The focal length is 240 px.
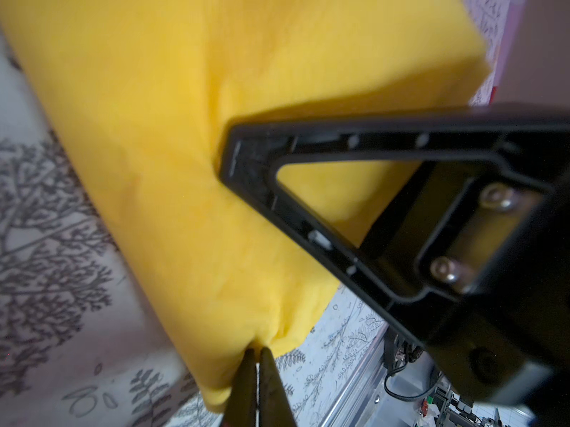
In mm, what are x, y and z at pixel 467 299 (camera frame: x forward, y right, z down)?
(70, 49, 22)

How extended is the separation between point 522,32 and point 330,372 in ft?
1.762

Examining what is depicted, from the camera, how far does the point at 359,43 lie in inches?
2.54

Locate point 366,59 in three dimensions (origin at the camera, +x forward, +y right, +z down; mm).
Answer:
(64, 20, -36)

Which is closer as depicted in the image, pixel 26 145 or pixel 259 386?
pixel 26 145

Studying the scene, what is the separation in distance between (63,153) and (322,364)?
0.177 m

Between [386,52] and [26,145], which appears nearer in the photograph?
[26,145]

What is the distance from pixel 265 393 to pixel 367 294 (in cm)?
4.0

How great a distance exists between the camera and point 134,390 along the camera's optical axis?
0.223 ft

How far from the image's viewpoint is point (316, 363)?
15.7 centimetres

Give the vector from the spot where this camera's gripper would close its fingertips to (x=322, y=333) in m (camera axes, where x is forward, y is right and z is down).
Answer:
(0.064, 0.035, 0.018)

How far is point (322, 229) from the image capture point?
0.069 meters

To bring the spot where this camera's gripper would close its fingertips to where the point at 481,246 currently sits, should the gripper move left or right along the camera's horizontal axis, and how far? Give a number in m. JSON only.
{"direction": "right", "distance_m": 0.061}

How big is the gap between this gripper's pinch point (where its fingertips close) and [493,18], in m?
0.419

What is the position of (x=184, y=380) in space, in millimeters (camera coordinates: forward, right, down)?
(81, -37, 57)

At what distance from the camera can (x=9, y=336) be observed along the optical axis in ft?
0.146

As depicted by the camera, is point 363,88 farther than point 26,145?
Yes

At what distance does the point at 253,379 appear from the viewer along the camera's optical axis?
0.239 ft

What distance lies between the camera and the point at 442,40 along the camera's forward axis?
0.074 meters

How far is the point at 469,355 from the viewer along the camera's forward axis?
6.9cm

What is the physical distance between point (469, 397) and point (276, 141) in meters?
0.080

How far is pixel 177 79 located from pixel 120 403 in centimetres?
8.7

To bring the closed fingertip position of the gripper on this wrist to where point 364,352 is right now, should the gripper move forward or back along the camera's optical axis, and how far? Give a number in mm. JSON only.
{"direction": "forward", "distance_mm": 134}

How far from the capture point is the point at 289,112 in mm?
64

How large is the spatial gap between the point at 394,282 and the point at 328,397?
6.20 inches
